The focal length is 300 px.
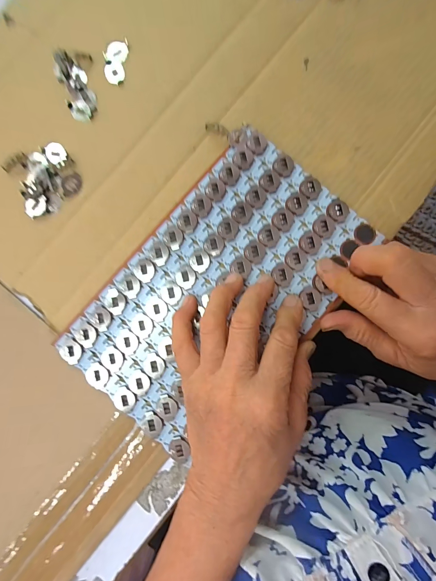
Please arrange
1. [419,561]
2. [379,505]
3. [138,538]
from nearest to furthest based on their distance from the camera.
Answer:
[419,561] → [379,505] → [138,538]

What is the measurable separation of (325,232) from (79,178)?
218mm

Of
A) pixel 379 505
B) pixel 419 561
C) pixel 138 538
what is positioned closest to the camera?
pixel 419 561

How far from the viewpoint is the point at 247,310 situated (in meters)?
0.208

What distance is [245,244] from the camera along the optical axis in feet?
0.837

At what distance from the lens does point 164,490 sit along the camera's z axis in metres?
0.247

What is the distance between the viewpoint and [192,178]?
0.265 meters

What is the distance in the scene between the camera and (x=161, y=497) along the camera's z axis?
0.247m

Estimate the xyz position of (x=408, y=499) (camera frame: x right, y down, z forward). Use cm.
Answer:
(12.7, 14.0, 20.0)

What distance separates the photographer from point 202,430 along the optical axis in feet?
0.694

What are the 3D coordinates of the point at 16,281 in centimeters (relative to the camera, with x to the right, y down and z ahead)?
(-17.5, -0.8, 26.0)

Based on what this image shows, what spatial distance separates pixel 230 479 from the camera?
0.655ft

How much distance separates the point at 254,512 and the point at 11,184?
324 millimetres

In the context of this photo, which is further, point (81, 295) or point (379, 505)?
point (81, 295)

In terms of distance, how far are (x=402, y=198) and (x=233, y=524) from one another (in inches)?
11.12

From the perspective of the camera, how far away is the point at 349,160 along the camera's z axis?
0.260 m

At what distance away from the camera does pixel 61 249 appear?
26.0 centimetres

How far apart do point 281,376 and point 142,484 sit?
156 millimetres

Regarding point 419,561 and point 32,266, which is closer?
point 419,561

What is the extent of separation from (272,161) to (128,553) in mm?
345

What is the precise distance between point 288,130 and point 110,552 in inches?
15.25

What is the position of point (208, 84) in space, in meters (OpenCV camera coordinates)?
(-0.008, -0.184, 0.267)

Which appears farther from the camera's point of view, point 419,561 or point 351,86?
point 351,86
